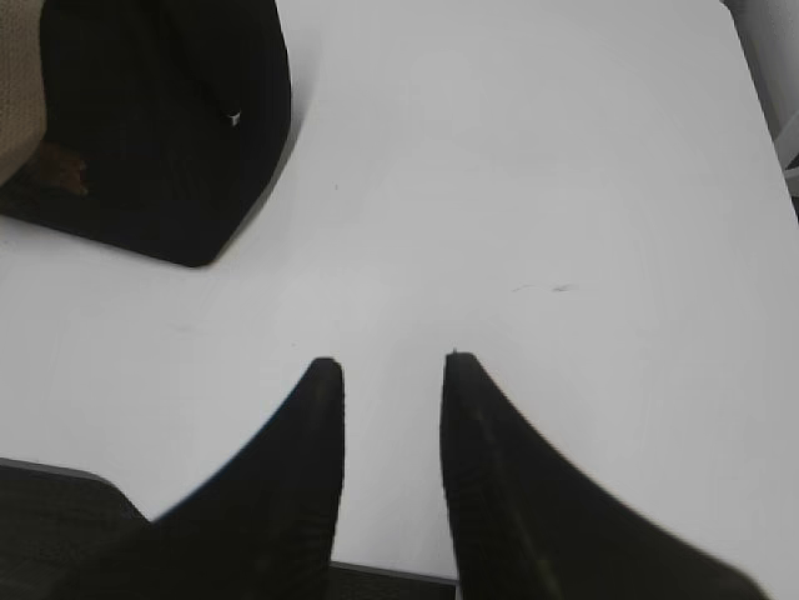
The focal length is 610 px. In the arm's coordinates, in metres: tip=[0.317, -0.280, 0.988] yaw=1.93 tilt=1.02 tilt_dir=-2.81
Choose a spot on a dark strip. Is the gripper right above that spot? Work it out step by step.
Dark strip: pixel (388, 579)
Where the gripper would land: (366, 583)
Error right in the image ~ 0.011 m
Error up in the image ~ 0.002 m
Image right, in the arm's axes = (cos(yaw), sin(yaw)) = (cos(1.93), sin(1.93)) = (-0.352, 0.936)
Image up, in the arm's axes = (-sin(yaw), cos(yaw)) = (-0.936, -0.352)
Move = error right * image right + error up * image up = 0.011 * (-0.352, 0.936) + 0.002 * (-0.936, -0.352) = (-0.006, 0.010) m
New position = tip + move = (0.317, -0.280) + (-0.006, 0.010) = (0.311, -0.270) m
Length of the move = sqrt((-0.006)**2 + 0.010**2) = 0.012 m
Lined up (within 0.02 m)? 0.012 < 0.02, so yes
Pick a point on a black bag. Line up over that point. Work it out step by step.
Black bag: pixel (164, 125)
Where the gripper would land: (366, 583)
Error right in the image ~ -0.116 m
Error up in the image ~ 0.211 m
Image right, in the arm's axes = (cos(yaw), sin(yaw)) = (cos(1.93), sin(1.93)) = (-0.352, 0.936)
Image up, in the arm's axes = (-sin(yaw), cos(yaw)) = (-0.936, -0.352)
Move = error right * image right + error up * image up = -0.116 * (-0.352, 0.936) + 0.211 * (-0.936, -0.352) = (-0.157, -0.183) m
New position = tip + move = (0.317, -0.280) + (-0.157, -0.183) = (0.160, -0.463) m
Length of the move = sqrt((-0.157)**2 + (-0.183)**2) = 0.241 m
Lined up already (within 0.02 m)? 0.241 >= 0.02, so no
